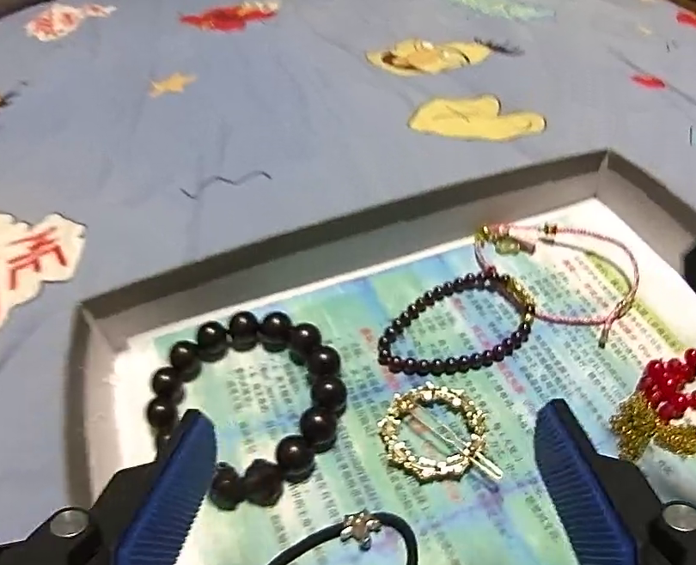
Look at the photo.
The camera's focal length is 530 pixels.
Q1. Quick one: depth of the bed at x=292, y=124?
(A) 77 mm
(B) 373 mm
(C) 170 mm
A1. (B)

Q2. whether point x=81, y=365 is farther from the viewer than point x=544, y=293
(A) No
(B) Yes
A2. (A)

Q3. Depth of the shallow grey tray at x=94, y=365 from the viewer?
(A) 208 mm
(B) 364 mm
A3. (A)

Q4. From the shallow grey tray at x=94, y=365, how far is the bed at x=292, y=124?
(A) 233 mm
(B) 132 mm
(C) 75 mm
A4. (A)

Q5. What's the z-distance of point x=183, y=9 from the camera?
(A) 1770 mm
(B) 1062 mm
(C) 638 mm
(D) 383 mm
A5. (C)

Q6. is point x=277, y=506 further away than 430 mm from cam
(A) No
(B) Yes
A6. (A)

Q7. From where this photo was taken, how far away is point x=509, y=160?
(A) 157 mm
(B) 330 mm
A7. (B)

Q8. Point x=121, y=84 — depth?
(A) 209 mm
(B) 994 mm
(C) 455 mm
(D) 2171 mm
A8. (C)

